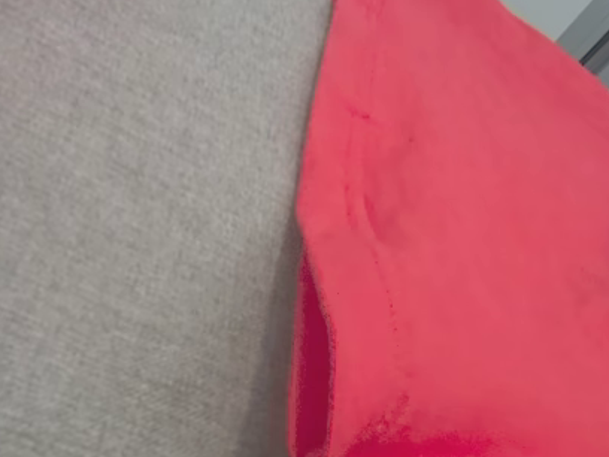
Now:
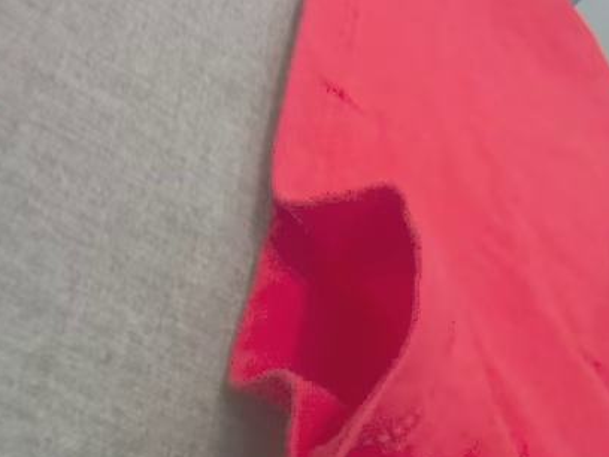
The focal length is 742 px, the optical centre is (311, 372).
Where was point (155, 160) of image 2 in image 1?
out of view
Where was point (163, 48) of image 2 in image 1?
[83, 354]
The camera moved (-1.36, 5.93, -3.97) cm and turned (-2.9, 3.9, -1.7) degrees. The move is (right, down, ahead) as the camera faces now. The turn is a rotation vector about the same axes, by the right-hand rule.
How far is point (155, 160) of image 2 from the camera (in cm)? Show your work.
In image 1: out of view, so can't triangulate
Estimated depth ≈ 14.4 cm
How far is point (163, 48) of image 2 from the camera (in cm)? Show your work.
In image 1: (83, 354)
Lens distortion: small
With the camera's turn undone = (83, 354) rotated by (2.9, -3.9, 1.7) degrees = (27, 308)
Disparity in y = 308 - 48 = 260 px
Pixels from centre = 308 - 372 = -64 px
Depth = (focal length · move down - pixels from centre · move ahead) / disparity = (742 · 5.93 - (-64) · (-3.97)) / 260 = (4400.06 - 254.08) / 260 = 4145.98 / 260 = 15.9 cm
